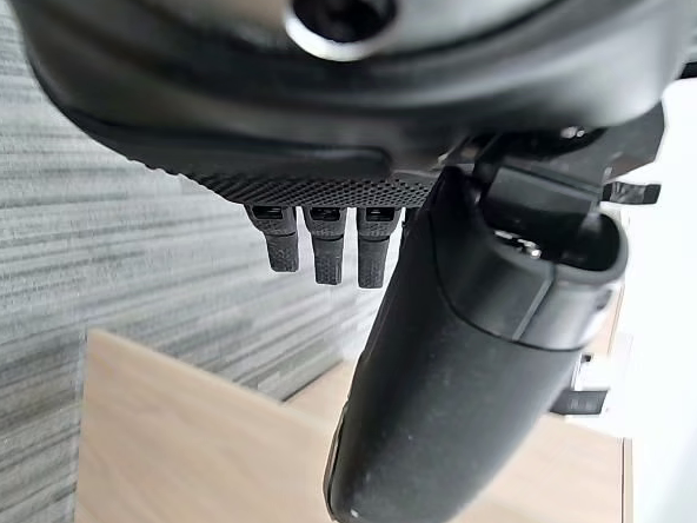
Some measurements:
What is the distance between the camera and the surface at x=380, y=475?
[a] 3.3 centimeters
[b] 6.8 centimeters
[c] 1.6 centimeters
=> b
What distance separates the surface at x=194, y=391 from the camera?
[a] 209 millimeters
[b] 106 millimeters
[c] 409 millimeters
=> c
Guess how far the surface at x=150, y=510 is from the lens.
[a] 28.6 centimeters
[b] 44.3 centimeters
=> b
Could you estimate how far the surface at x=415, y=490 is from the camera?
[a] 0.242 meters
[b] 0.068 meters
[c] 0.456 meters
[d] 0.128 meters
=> b
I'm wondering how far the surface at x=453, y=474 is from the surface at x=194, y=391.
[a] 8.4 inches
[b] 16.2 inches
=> b
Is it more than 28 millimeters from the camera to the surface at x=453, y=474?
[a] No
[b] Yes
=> b
